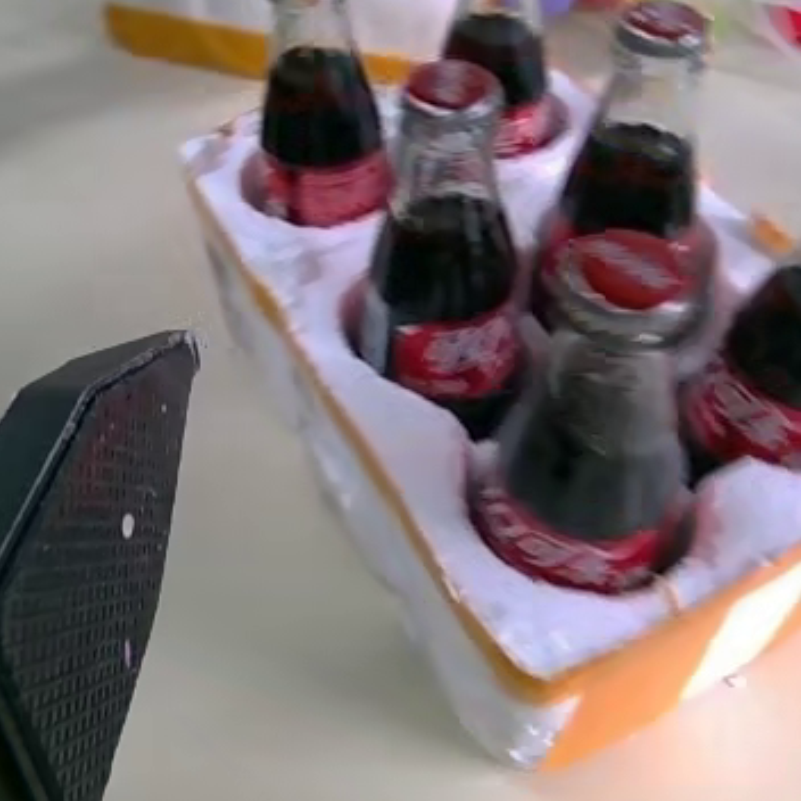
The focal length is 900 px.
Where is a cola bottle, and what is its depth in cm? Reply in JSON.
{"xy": [440, 317], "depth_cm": 26.6}
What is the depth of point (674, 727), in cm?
29.6
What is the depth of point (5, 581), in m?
0.059
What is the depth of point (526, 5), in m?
0.345
